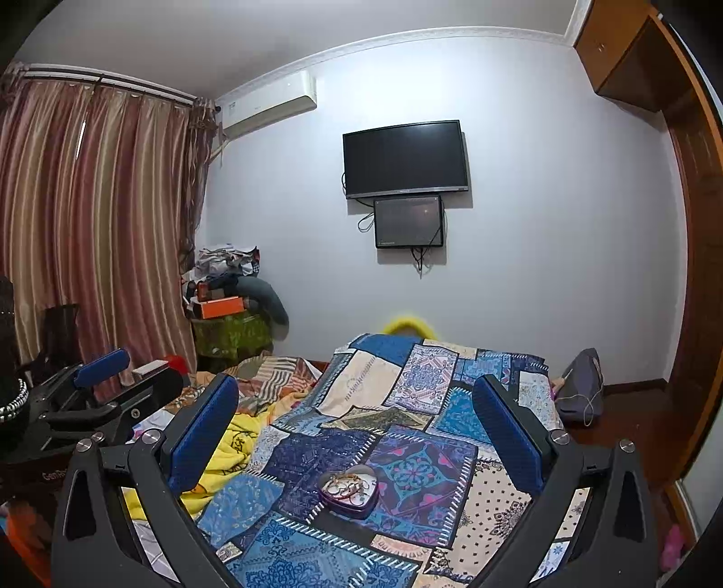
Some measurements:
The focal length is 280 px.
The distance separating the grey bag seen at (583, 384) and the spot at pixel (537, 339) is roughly 41.6 cm.
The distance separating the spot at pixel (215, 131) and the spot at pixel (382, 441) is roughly 268.1 cm.
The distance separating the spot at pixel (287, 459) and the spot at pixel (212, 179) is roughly 240.3 cm.
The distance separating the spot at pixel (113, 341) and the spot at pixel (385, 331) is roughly 180.0 cm.
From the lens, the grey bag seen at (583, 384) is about 109.7 cm away.
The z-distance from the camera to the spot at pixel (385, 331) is 176.0 cm.
